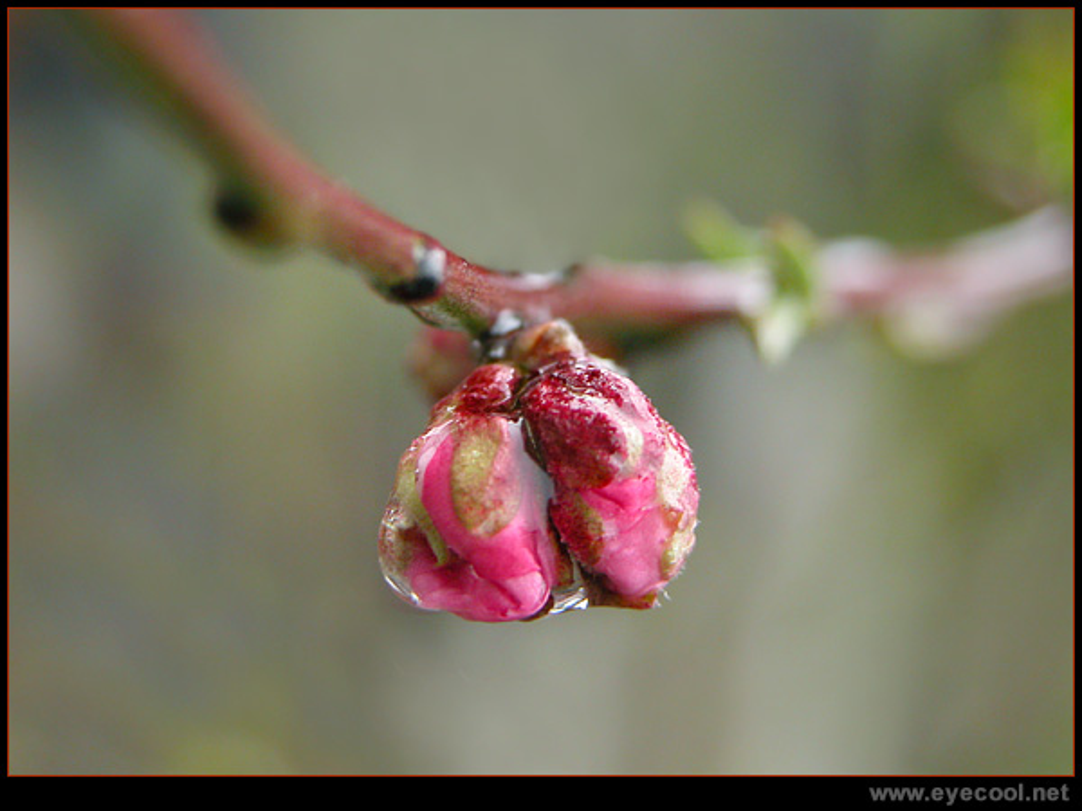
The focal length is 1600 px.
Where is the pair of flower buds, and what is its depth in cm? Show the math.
Pixel: (541, 491)
Edges: (379, 555), (678, 437)
Apparent size = sqrt((678 - 379)^2 + (555 - 437)^2) = 321 px
Physical size: about 1.7 cm
Depth = focal length * physical size / apparent size = 1600 * 1.7 / 321 = 8.5 cm
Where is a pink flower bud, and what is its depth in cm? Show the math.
Pixel: (606, 471)
Edges: (549, 327), (657, 597)
Apparent size = sqrt((657 - 549)^2 + (597 - 327)^2) = 291 px
Physical size: about 1.5 cm
Depth = focal length * physical size / apparent size = 1600 * 1.5 / 291 = 8.2 cm
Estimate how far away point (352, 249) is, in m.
0.079
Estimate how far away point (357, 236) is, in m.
0.078
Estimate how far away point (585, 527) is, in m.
0.083
